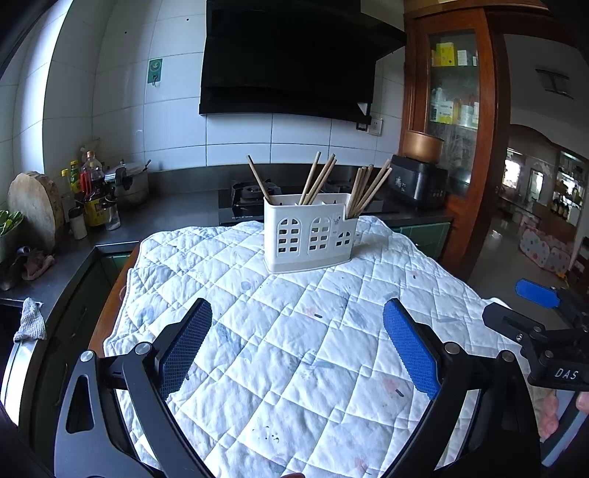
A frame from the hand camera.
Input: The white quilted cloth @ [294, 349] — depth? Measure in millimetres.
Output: 290mm
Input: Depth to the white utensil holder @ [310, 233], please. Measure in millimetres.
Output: 432mm
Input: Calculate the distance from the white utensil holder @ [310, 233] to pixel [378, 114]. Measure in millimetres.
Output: 1158mm
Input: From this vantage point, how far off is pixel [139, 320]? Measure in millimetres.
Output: 294mm
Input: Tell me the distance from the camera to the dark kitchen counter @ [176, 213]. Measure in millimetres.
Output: 771mm
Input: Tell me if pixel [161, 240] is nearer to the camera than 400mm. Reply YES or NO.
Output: NO
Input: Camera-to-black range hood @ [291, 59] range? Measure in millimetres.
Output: 821mm
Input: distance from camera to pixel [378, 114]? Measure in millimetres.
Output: 1180mm
